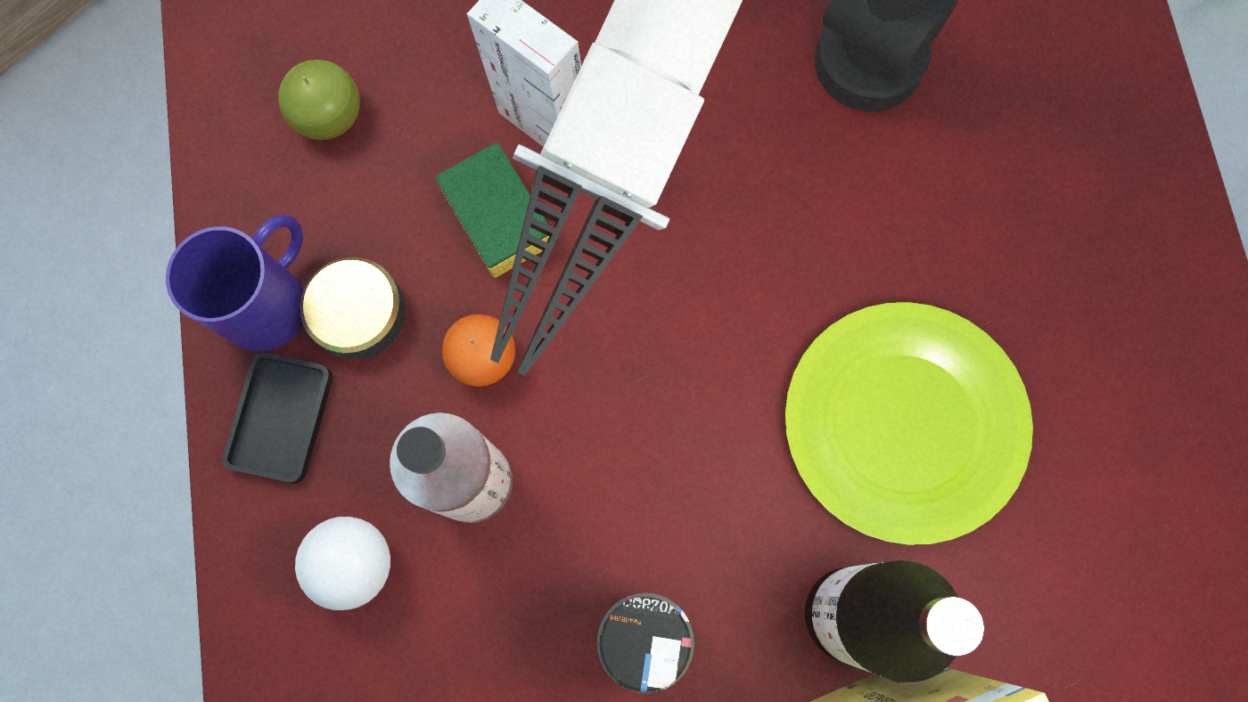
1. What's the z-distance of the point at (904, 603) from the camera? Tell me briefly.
That's 62.2 cm.
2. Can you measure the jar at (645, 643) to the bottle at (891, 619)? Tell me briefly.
Approximately 17.5 cm.
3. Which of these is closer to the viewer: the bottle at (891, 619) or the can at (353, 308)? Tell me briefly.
the bottle
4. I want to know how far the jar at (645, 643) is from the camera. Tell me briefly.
About 71.5 cm from the camera.
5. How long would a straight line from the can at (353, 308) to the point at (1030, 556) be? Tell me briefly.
Around 59.9 cm, point to point.
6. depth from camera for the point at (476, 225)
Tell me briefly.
It's roughly 89.9 cm from the lens.
